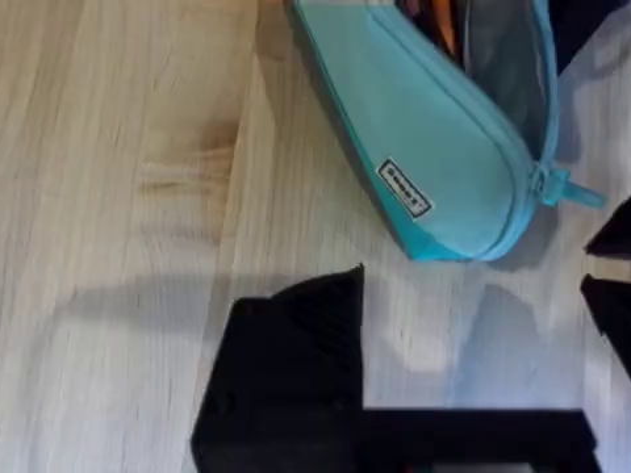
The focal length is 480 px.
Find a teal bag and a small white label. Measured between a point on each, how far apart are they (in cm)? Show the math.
Teal bag: pixel (451, 126), depth: about 21.9 cm
Small white label: pixel (413, 199), depth: about 25.0 cm
Difference across the image: about 3.4 cm
Depth difference = 25.0 - 21.9 = 3.1 cm
Distance = sqrt(difference across the image^2 + depth difference^2) = sqrt(3.4^2 + 3.1^2) = 4.6 cm
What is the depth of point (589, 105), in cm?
32.9
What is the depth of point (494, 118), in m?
0.208
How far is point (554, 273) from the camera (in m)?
0.308
